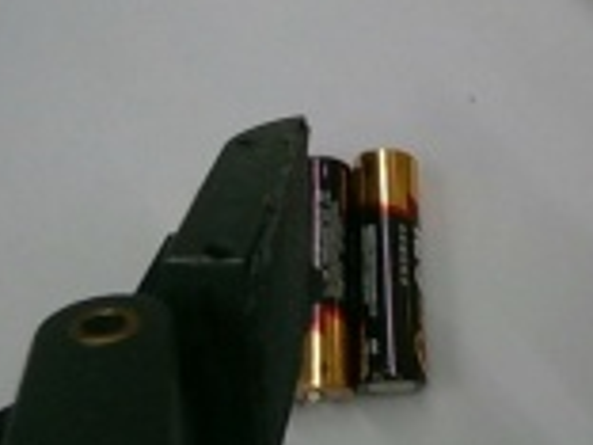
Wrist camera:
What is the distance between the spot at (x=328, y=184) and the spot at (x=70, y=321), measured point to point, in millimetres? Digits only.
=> 103
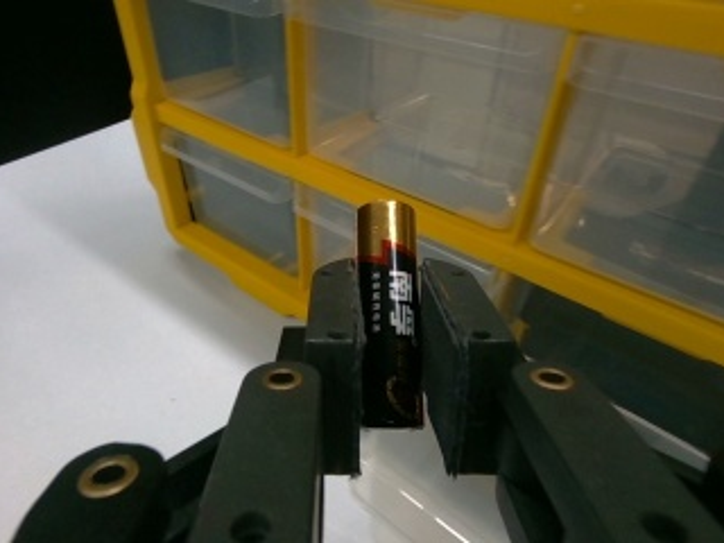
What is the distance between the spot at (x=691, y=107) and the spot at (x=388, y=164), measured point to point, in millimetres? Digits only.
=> 120
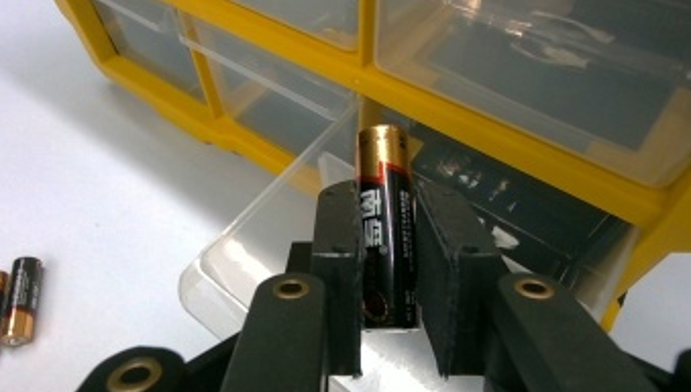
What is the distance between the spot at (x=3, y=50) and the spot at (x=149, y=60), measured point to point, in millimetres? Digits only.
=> 187
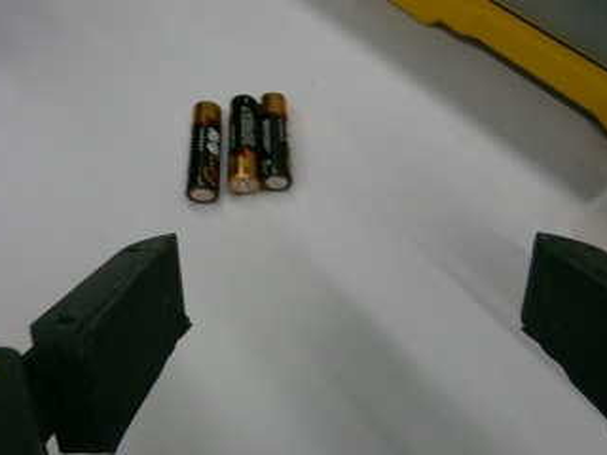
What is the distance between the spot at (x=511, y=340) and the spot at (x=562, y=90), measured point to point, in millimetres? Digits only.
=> 139
